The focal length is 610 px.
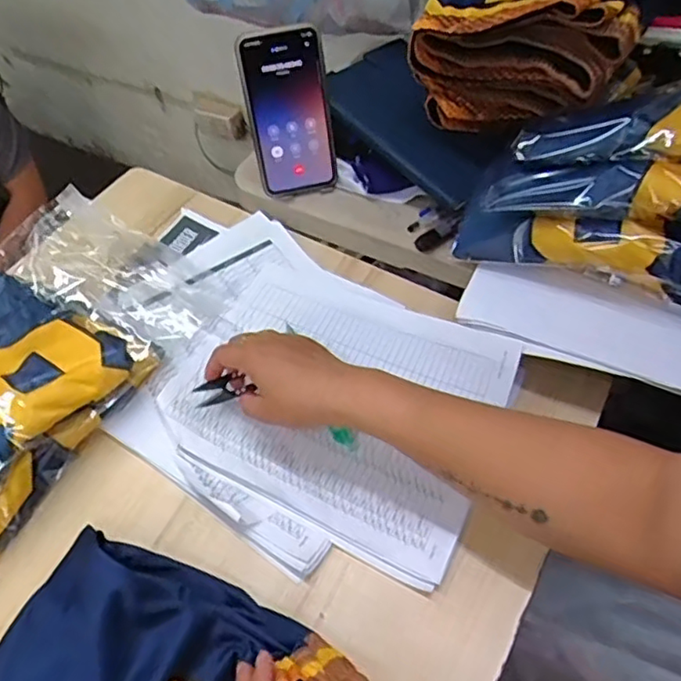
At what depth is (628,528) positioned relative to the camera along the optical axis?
14.85 inches

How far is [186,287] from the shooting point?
60.8cm

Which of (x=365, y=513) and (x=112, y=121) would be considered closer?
(x=365, y=513)

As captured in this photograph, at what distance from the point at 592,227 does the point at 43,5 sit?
5.667 ft

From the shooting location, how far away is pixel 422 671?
44.3 centimetres

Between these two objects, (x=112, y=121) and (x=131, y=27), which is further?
(x=112, y=121)

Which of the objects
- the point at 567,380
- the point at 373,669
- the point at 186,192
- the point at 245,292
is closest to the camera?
the point at 373,669

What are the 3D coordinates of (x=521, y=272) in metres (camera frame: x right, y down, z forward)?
(0.164, -0.063, 0.552)

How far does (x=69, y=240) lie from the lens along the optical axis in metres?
0.593

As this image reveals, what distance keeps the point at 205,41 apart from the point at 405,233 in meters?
0.995

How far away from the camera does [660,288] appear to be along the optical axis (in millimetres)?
513

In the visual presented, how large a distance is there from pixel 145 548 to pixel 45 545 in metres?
0.078

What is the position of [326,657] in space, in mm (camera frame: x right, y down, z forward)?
(-10, 208, 414)

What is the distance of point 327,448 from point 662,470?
0.256 m

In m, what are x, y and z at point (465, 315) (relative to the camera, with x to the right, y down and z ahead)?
(0.113, -0.024, 0.555)

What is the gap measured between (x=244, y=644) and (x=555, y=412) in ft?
1.057

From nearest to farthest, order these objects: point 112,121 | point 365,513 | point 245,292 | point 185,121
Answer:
1. point 365,513
2. point 245,292
3. point 185,121
4. point 112,121

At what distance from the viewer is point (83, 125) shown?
1.953 metres

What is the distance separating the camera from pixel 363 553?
483 mm

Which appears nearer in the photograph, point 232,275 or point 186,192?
point 232,275

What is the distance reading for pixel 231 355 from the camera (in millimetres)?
491

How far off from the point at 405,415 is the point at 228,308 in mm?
255

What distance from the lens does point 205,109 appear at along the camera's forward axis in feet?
5.084
